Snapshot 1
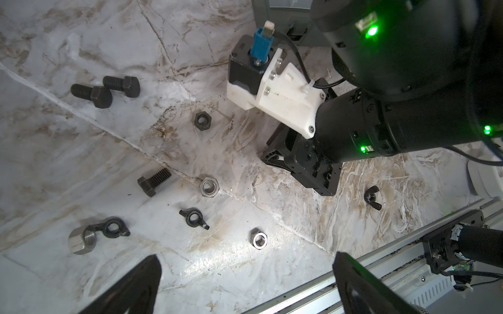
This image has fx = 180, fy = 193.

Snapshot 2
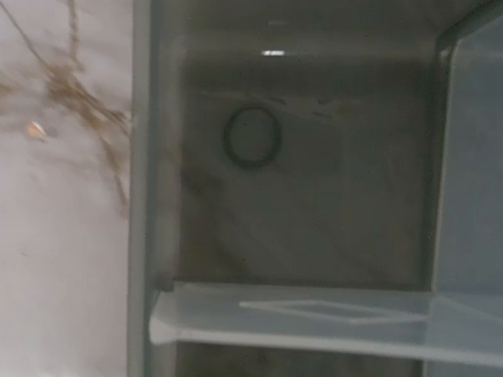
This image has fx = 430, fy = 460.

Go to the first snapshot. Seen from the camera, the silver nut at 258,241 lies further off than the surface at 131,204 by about 3.8 centimetres.
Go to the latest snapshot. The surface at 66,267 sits 11.3 centimetres from the camera.
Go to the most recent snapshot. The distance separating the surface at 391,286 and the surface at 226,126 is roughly 6.0 centimetres.
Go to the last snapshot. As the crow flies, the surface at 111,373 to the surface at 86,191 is 4.9 centimetres.
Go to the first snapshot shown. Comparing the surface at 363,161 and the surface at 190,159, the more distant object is the surface at 363,161.
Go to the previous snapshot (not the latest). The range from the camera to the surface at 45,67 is 19.7 centimetres.
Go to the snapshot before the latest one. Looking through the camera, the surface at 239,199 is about 25.1 centimetres away.
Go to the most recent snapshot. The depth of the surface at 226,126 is 12.2 centimetres.
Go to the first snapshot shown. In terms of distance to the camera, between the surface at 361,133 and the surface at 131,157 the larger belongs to the surface at 131,157.
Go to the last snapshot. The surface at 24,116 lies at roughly 11.4 centimetres from the camera.
